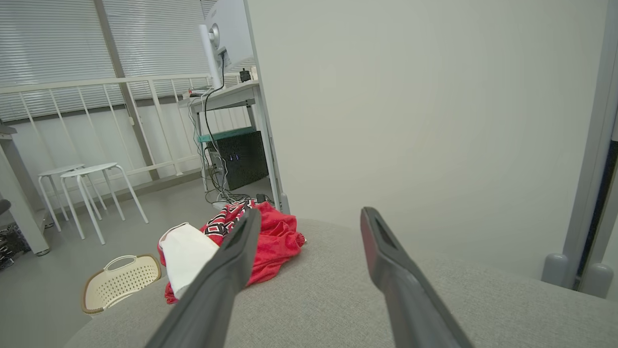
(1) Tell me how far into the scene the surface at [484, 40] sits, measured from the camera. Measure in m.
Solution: 0.513 meters
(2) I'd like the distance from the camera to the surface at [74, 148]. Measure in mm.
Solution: 2064 millimeters
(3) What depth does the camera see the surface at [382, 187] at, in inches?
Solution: 31.0 inches
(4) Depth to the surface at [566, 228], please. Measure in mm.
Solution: 500 millimeters
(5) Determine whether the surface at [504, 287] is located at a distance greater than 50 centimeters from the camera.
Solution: no
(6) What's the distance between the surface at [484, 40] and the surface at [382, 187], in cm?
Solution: 44.8 centimeters
